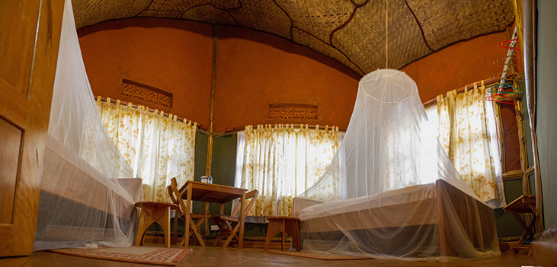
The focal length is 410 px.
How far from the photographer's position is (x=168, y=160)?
22.5 ft

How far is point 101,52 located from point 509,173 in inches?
243

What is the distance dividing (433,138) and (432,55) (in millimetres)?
3163

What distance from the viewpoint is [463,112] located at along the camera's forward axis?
552 cm

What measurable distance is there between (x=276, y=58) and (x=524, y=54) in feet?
22.0

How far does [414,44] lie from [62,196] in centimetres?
558

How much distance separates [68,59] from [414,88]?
10.8ft

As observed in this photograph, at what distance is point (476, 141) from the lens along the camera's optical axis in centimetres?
527

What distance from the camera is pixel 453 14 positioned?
5.81 metres

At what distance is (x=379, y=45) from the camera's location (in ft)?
22.5

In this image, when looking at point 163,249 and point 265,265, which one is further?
point 163,249

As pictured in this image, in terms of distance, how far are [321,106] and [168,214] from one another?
4188mm

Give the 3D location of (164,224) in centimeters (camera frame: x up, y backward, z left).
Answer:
(-88, -402, 111)

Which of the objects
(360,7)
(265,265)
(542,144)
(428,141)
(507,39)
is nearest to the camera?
(542,144)

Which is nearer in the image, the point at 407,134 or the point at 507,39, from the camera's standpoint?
the point at 407,134

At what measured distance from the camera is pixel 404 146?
3.92 metres

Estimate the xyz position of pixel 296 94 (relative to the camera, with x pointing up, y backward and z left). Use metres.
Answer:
(0.72, -7.70, -0.34)

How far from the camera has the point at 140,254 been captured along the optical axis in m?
2.19

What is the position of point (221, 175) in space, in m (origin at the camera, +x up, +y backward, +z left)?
(-0.75, -7.45, 1.03)

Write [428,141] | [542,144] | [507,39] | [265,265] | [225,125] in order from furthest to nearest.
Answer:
[225,125] → [507,39] → [428,141] → [265,265] → [542,144]

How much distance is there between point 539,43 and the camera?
1321 mm

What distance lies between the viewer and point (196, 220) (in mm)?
7148
